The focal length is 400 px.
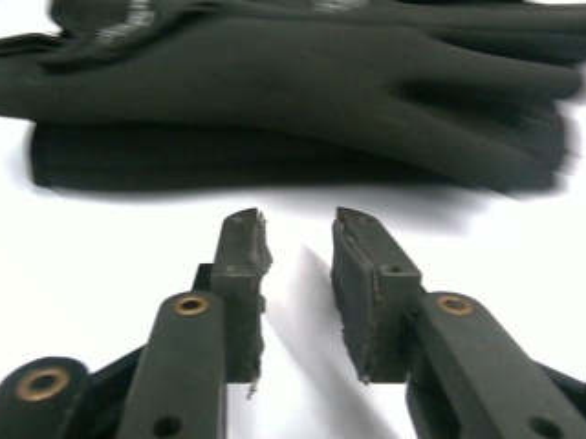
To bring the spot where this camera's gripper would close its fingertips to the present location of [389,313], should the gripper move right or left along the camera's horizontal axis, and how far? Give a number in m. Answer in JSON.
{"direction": "right", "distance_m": 0.018}

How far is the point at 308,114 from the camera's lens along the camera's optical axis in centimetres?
12.6

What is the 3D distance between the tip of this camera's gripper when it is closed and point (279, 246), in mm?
11

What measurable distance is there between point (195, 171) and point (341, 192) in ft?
0.17

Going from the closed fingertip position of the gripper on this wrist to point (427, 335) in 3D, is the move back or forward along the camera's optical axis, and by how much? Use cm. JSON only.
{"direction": "back", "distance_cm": 4.4}

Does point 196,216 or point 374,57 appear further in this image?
point 196,216

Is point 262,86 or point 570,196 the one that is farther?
point 570,196

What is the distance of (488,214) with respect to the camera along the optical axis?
144 mm

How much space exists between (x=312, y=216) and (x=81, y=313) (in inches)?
3.16

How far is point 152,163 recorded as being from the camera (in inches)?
5.39

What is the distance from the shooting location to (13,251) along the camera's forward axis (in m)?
0.13

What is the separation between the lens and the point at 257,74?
10.3 centimetres

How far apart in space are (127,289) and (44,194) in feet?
0.17

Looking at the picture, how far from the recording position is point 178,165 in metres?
0.14

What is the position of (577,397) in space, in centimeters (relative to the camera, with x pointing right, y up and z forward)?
(4.4, -2.7, 6.4)

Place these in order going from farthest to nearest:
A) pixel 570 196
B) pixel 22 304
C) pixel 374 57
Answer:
pixel 570 196, pixel 22 304, pixel 374 57

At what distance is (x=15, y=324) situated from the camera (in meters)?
0.12

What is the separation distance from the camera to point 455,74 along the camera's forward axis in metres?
0.10

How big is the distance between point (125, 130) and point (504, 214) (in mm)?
134

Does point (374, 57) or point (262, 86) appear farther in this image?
point (262, 86)

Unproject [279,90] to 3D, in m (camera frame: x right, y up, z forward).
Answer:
(-0.004, 0.039, 0.121)

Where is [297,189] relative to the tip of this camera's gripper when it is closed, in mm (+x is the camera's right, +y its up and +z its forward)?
(1, 17, 29)

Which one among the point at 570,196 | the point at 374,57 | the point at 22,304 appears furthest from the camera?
the point at 570,196

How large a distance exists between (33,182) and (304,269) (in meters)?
0.11

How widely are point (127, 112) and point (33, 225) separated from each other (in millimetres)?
61

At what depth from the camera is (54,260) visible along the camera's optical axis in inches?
5.16

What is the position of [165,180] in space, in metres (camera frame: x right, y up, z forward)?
(-0.046, 0.014, 0.141)
